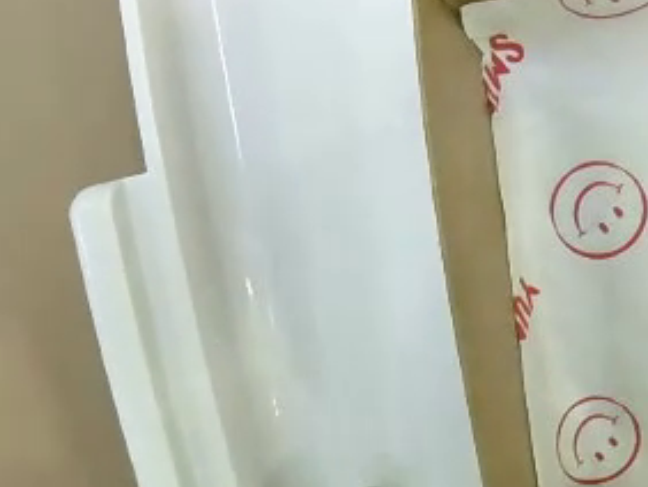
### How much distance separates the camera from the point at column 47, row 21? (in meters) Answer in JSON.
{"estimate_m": 0.174}

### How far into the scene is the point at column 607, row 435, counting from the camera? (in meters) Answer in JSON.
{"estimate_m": 0.153}

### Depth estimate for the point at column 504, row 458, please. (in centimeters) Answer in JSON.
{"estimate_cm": 13.7}

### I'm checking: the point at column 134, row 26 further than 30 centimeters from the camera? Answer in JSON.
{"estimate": false}

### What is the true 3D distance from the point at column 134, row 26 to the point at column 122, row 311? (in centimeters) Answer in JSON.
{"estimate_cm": 5.1}

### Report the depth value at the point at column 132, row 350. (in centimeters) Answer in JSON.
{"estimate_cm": 14.9}

